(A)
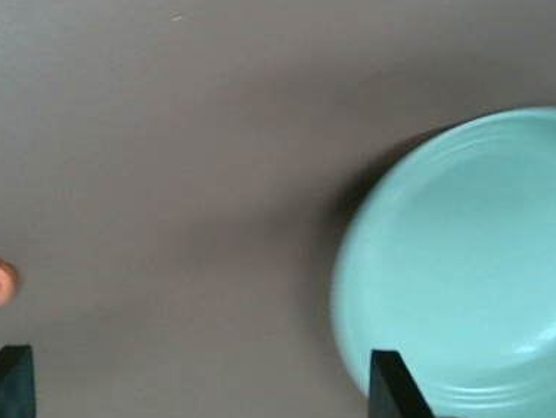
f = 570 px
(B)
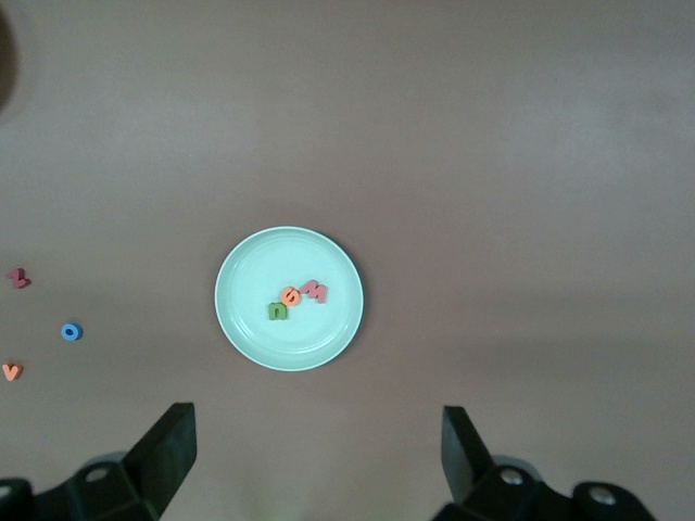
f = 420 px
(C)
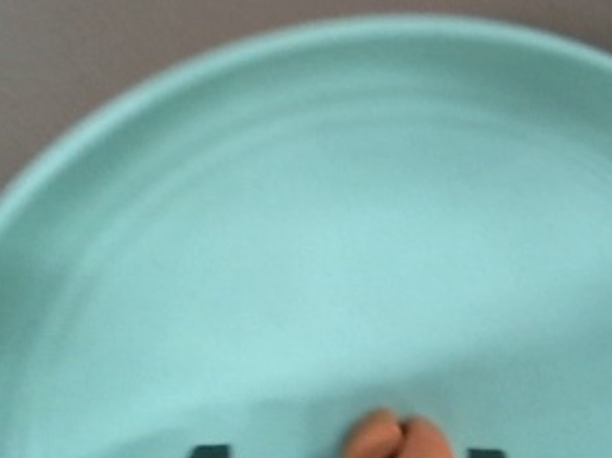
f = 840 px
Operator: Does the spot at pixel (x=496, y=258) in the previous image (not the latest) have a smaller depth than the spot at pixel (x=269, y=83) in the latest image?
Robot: no
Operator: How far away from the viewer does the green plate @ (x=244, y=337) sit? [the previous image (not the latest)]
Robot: approx. 58.7 cm
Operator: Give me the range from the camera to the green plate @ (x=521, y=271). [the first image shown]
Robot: approx. 34.4 cm
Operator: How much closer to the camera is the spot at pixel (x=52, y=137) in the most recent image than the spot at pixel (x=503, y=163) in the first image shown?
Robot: 14.2 cm
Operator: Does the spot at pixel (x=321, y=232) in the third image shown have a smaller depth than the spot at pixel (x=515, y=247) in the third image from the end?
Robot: yes
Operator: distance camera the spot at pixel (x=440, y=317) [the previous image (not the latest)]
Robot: approx. 58.5 cm
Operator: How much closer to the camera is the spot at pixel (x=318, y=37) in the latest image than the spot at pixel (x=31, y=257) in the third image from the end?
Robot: 17.5 cm
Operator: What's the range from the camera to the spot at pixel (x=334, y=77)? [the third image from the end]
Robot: approx. 30.7 cm
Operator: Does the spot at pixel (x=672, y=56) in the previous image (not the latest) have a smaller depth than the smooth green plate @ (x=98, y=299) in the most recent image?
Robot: no
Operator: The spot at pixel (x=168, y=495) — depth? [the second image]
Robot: approx. 12.8 cm
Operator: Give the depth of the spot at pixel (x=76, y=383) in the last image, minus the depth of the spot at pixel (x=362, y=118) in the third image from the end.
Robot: -13.6 cm
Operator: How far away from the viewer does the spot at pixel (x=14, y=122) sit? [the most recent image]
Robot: approx. 17.8 cm
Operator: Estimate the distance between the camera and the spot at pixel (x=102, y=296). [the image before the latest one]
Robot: approx. 59.6 cm
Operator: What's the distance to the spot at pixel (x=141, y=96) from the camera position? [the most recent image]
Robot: approx. 14.9 cm
